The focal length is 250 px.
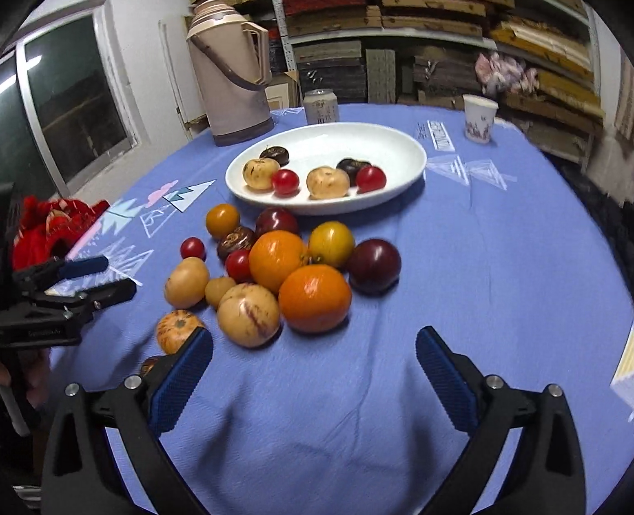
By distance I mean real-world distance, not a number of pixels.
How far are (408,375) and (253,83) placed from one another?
22.34 inches

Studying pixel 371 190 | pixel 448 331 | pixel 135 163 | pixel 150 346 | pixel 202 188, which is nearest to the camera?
pixel 448 331

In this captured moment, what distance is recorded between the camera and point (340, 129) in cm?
38.5

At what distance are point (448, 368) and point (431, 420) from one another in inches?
2.63

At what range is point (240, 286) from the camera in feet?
0.55

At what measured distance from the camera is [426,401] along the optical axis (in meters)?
0.12

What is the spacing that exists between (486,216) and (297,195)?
8.58 inches

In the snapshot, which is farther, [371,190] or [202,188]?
[202,188]

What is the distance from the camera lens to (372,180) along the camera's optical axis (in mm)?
247

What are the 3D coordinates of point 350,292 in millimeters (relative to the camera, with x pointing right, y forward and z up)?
(21, 156, -22)

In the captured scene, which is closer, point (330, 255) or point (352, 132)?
point (330, 255)

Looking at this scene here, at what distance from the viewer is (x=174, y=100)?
1179 millimetres

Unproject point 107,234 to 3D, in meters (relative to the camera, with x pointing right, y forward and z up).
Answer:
(-0.379, 0.336, 0.043)

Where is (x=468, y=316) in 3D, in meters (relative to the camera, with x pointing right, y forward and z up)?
(0.112, 0.156, -0.043)

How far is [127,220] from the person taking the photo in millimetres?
353

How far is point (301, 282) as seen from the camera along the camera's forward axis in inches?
5.95

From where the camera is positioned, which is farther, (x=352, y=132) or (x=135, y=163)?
(x=135, y=163)

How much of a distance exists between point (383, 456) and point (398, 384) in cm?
4.7

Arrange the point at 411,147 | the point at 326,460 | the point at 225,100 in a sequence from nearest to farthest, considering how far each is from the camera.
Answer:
the point at 326,460 → the point at 411,147 → the point at 225,100

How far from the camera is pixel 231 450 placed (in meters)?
0.11

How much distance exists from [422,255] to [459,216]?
0.260 ft

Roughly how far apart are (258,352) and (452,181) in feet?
0.98

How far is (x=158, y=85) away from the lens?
1022 millimetres
